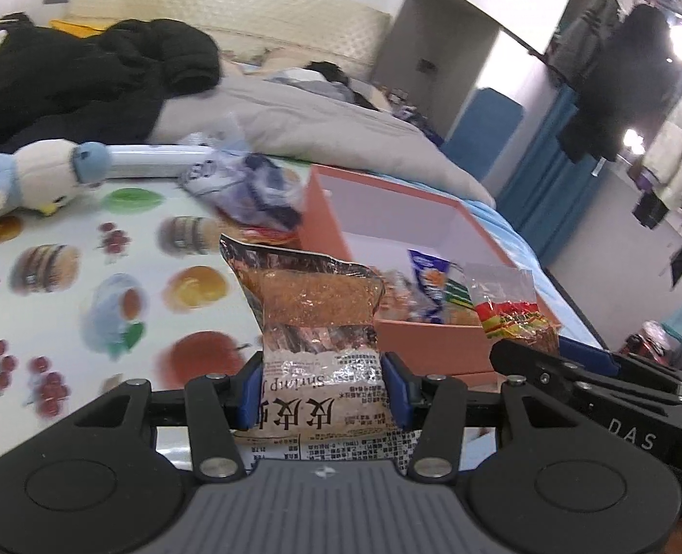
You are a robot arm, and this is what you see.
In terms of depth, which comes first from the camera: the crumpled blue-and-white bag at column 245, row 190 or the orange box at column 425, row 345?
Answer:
the orange box
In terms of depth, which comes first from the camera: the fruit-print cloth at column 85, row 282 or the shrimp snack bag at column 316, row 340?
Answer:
the shrimp snack bag
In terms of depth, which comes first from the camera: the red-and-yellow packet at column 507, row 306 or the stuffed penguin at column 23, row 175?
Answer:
the red-and-yellow packet
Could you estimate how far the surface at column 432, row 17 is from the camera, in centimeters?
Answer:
about 176.3 centimeters
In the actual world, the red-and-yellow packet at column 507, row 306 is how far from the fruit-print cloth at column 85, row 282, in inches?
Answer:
about 17.3 inches
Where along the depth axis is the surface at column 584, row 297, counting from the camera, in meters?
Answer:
about 2.049 meters
